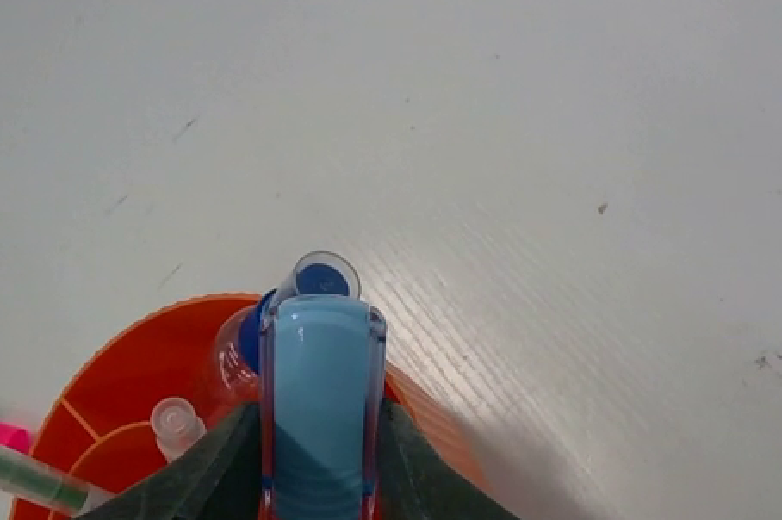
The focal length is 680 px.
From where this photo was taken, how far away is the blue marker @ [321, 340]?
From where the picture was taken, the blue marker @ [321, 340] is about 137 mm away.

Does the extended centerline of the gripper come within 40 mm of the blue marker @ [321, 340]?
yes

